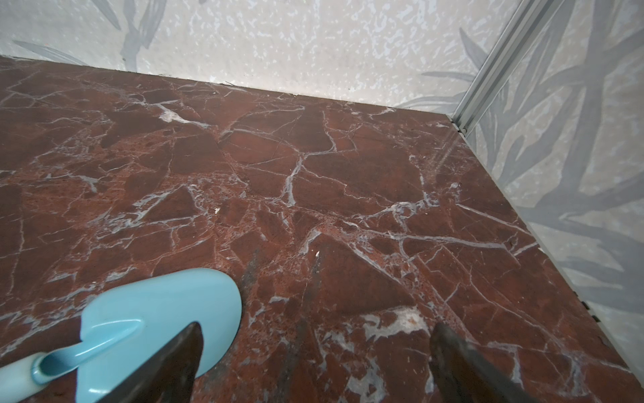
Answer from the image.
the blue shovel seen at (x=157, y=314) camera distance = 14.0 cm
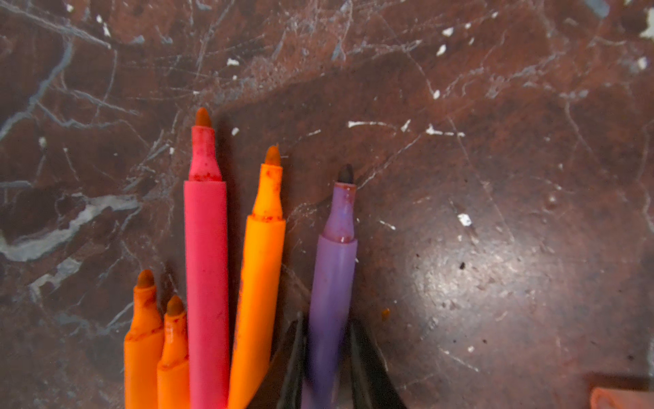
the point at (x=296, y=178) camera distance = 9.5 cm
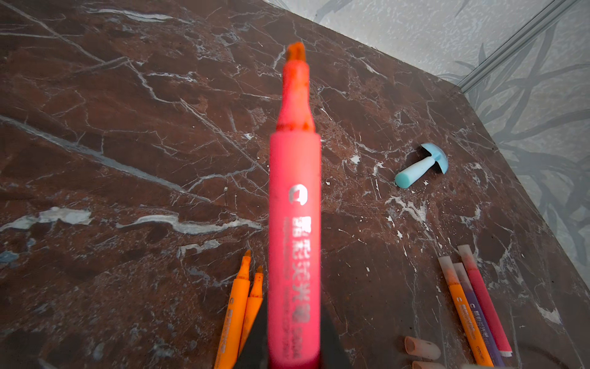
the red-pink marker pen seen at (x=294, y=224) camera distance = 5.6 cm
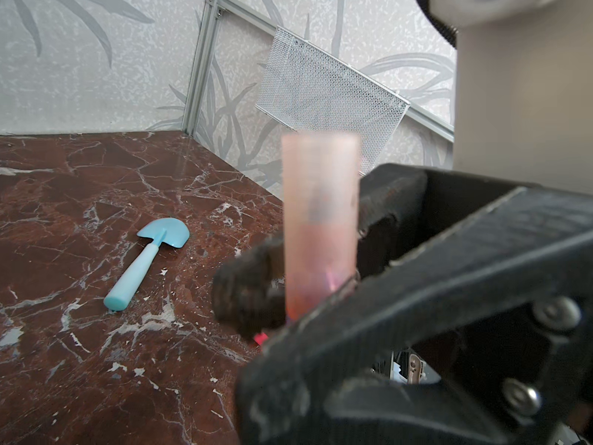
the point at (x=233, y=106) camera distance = 81.0 cm
